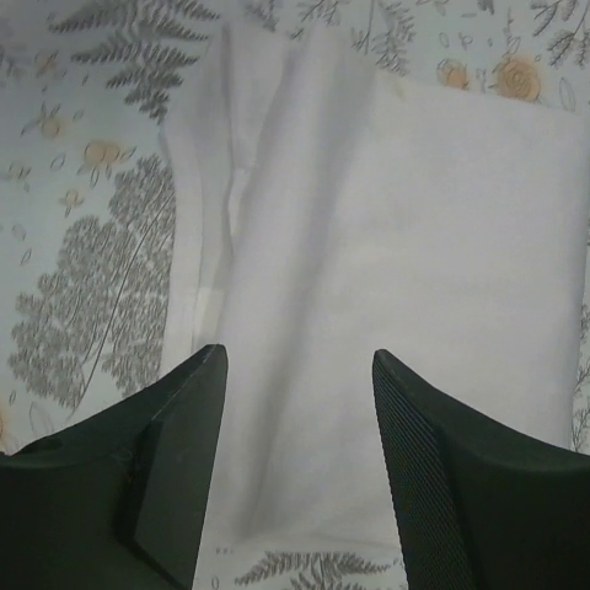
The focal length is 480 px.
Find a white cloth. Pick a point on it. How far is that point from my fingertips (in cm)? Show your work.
Where the fingertips would meet: pixel (295, 357), depth ≈ 14.9 cm
White cloth: pixel (363, 232), depth ≈ 24.1 cm
Forward = object depth - fingertip depth = 24.1 - 14.9 = 9.2 cm
Right of the fingertips ≈ 3.3 cm
Down from the fingertips ≈ -5.1 cm
Distance = √(forward² + right² + down²) = √(9.2² + 3.3² + (-5.1)²) = 11.0 cm
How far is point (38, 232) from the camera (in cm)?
22.8
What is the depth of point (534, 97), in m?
0.27
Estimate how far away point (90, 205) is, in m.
0.23
